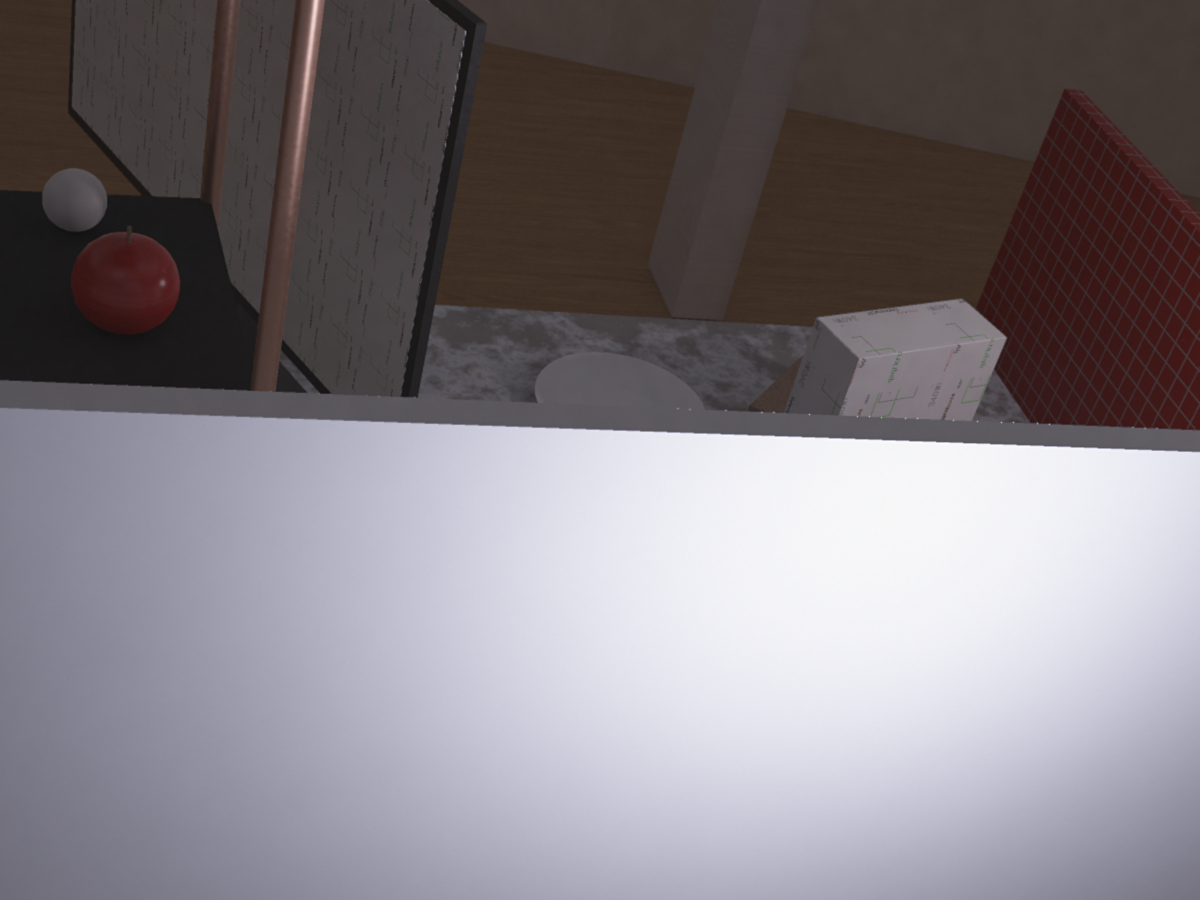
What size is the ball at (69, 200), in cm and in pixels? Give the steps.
Real size ~ 3.9 cm
Edge pixels: (42, 200), (106, 200)
Size in pixels = 106 - 42 = 64 px
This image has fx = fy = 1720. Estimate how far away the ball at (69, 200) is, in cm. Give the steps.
Depth = focal length * real size / size in pixels = 1720 * 3.9 / 64 = 104.8 cm
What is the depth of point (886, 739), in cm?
100.4
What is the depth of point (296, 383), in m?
1.500
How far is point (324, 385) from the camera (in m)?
1.279
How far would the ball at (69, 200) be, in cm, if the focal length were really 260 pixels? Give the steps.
Depth = focal length * real size / size in pixels = 260 * 3.9 / 64 = 15.8 cm
